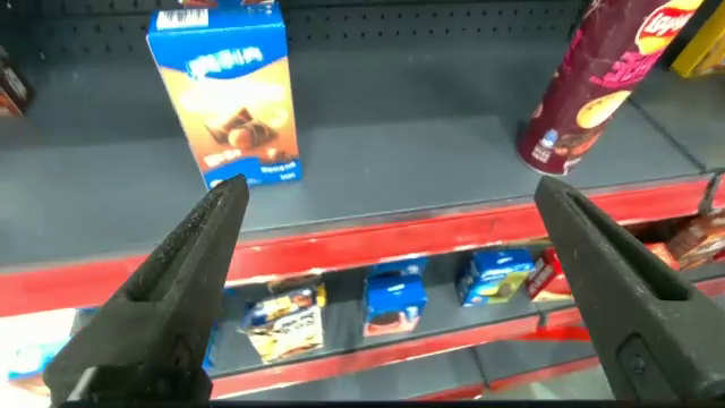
Q1. Work out how far pixel (553, 70) is from the camera's viewpoint. Measure in cm. Return JSON.
A1. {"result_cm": 52.2}

Q2. Please determine how far apart pixel (167, 308) and pixel (542, 163) are. Measure in cm. Return JSON.
A2. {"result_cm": 38.7}

Q3. how far away is pixel (365, 73) from pixel (666, 391)
Measure in cm. Return JSON.
A3. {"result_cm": 46.3}

Q4. Depth-wise, which is further back, pixel (276, 104) or pixel (666, 391)? Return JSON.
A4. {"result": "pixel (276, 104)"}

Q5. please estimate depth for pixel (531, 368)
Measure in cm. Return JSON.
A5. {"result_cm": 107.7}

